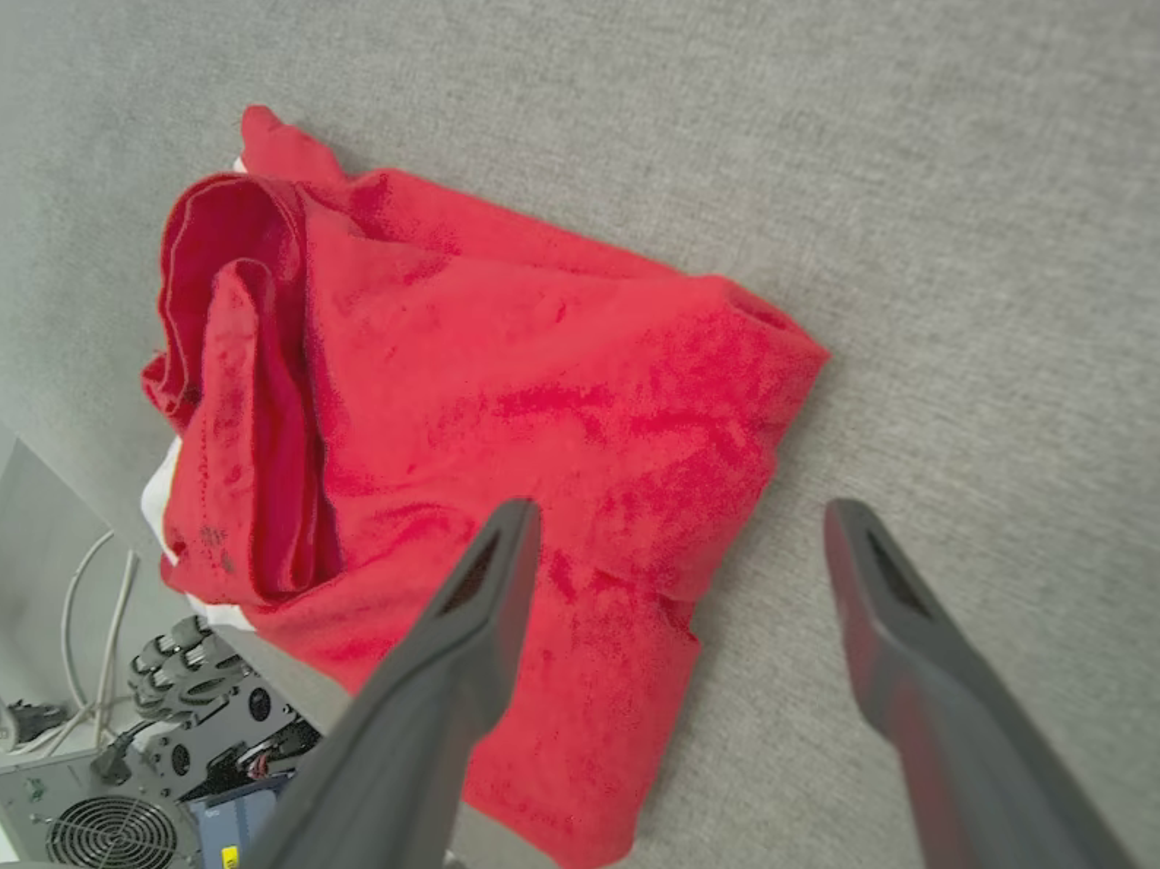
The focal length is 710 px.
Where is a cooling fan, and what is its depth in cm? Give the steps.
Location: (91, 834)
Edge pixels: (59, 816), (174, 858)
Span in the image = sqrt((174 - 59)**2 + (858 - 816)**2) = 122 px
Real span ~ 12.2 cm
Depth = focal length * real span / span in the image = 710 * 12.2 / 122 = 71.0 cm
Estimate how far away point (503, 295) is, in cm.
18.1
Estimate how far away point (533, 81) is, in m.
0.213
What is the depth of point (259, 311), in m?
0.191
